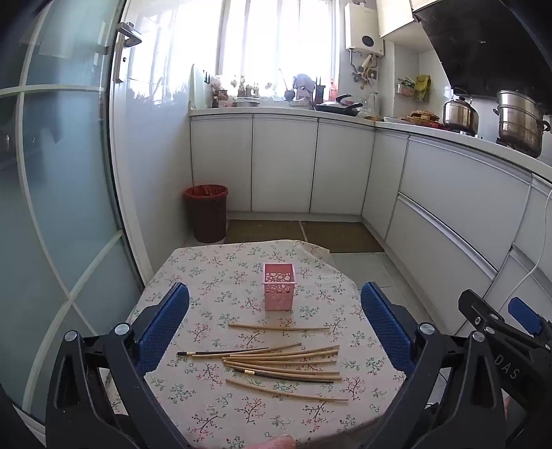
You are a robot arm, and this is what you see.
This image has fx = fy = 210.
1. With the gripper camera view in mind, would the pink perforated basket at (276,296) be wider than 100 mm?
A) Yes
B) No
B
2. When the wooden chopstick at (230,325) is moved to the dark waste bin at (206,201), is the motion up or down in the image?
A) down
B) up
B
3. With respect to the camera, is the bamboo chopstick at (228,381) moved farther or closer when it's brought to the pink perforated basket at (276,296)?
A) farther
B) closer
A
4. hey, quick one: if someone slid the dark waste bin at (206,201) over to the bamboo chopstick at (228,381), would it be getting closer to the camera or farther from it?
A) farther
B) closer
B
5. From the camera's point of view, does the dark waste bin at (206,201) need to move closer or farther to get to the wooden chopstick at (230,325)?
A) farther
B) closer
B
6. If the dark waste bin at (206,201) is your reference, is the pink perforated basket at (276,296) up or down in this image?
A) up
B) down
B
